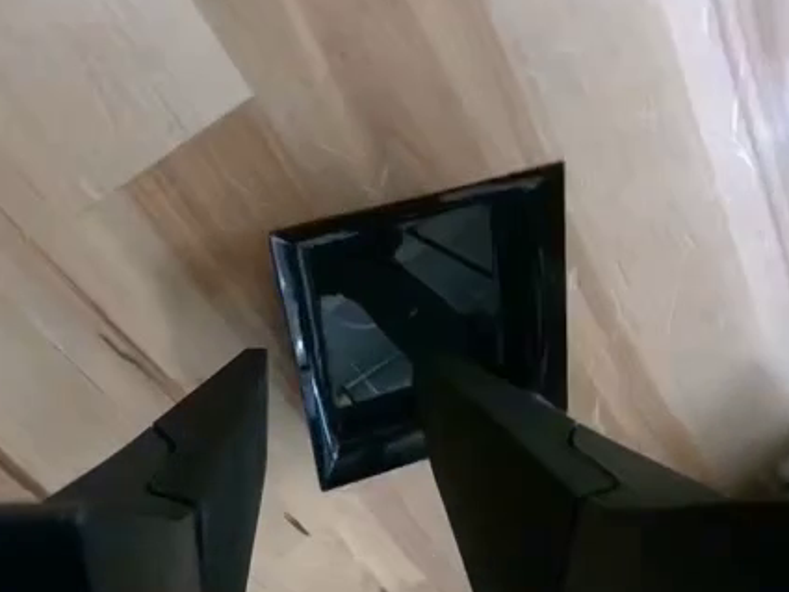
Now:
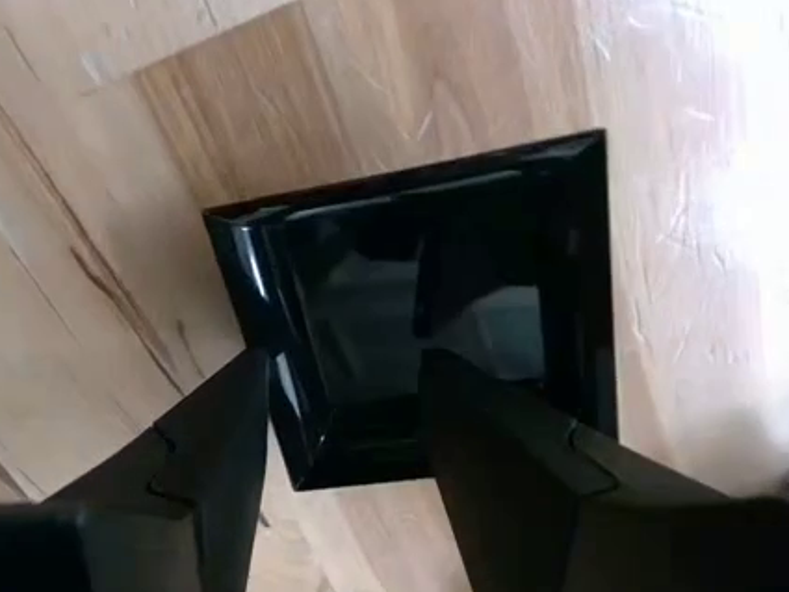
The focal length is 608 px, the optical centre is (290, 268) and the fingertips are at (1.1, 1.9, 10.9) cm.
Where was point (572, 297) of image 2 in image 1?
[536, 307]
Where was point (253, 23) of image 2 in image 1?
[218, 123]
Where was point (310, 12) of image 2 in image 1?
[264, 104]
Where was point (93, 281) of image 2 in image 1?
[123, 357]
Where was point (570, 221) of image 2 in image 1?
[536, 240]
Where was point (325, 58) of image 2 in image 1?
[284, 138]
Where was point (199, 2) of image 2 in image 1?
[168, 116]
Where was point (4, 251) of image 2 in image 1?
[48, 347]
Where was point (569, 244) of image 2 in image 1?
[538, 259]
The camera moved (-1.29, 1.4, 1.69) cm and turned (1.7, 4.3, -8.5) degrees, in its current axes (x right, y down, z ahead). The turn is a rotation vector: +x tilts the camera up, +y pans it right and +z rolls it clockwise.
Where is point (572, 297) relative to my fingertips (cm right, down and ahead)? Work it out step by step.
Match in image 1: (536, 307)
Lens distortion: small
Corrected for the turn = (536, 307) rotated by (-1.7, -4.3, 8.5) degrees = (476, 356)
Shift in x = 476 - 572 = -96 px
Pixels from centre = 476 - 290 = 186 px
Depth = (focal length * move right - pixels from centre * move ahead) / shift = (608 * (-1.29) - 186 * 1.69) / (-96) = (-784.32 - 314.34) / (-96) = -1098.66 / (-96) = 11.4 cm
Right of the camera = (x - centre x) * depth / focal length = (572 - 290) * 11.4 / 608 = 5.3 cm
Down from the camera = (y - centre y) * depth / focal length = (297 - 268) * 11.4 / 608 = 0.5 cm
Offset = (right, down, depth) - fingertips = (5.3, 0.5, 11.4) - (1.1, 1.9, 10.9) = (4.2, -1.4, 0.5) cm
Between the fingers? maybe
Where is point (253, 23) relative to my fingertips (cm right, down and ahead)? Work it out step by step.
Match in image 1: (218, 123)
Lens distortion: small
Corrected for the turn = (218, 123) rotated by (-1.7, -4.3, 8.5) degrees = (193, 128)
Shift in y = 128 - 23 = 105 px
Pixels from centre = 128 - 268 = -140 px
Depth = (focal length * move down - pixels from centre * move ahead) / shift = (608 * 1.4 - (-140) * 1.69) / 105 = (851.2 - (-236.6)) / 105 = 1087.8 / 105 = 10.4 cm
Right of the camera = (x - centre x) * depth / focal length = (253 - 290) * 10.4 / 608 = -0.6 cm
Down from the camera = (y - centre y) * depth / focal length = (23 - 268) * 10.4 / 608 = -4.2 cm
Offset = (right, down, depth) - fingertips = (-0.6, -4.2, 10.4) - (1.1, 1.9, 10.9) = (-1.7, -6.1, -0.5) cm
Between the fingers? no
